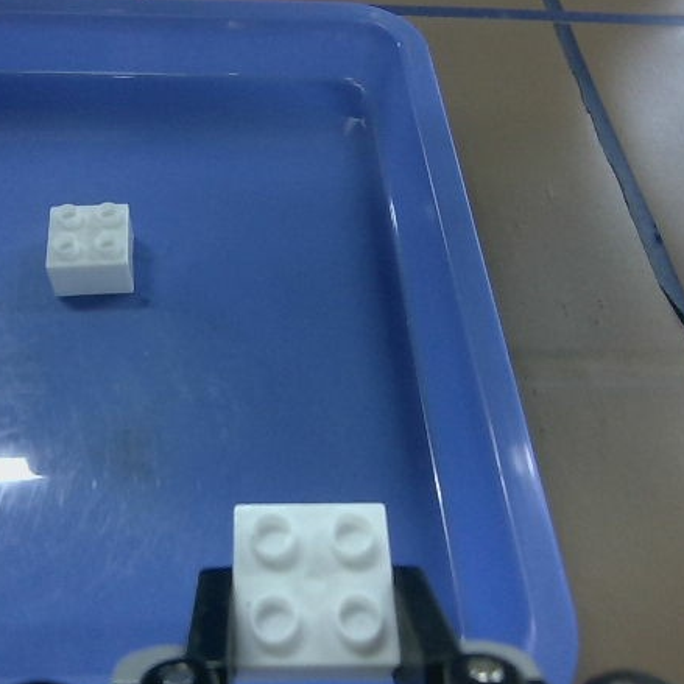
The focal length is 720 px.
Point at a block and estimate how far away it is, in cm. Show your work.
Position in the image: (313, 608)
Opposite edges: (314, 503), (317, 676)
Span in pixels = √((317 - 314)² + (676 - 503)²) = 173 px
True span ≈ 3.3 cm
Distance from the camera = focal length × true span / span in pixels = 720 × 3.3 / 173 = 13.7 cm
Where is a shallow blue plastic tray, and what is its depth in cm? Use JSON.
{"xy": [7, 469], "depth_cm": 25.5}
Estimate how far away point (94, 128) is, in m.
0.353
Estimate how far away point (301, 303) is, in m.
0.301
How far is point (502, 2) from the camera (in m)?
0.432
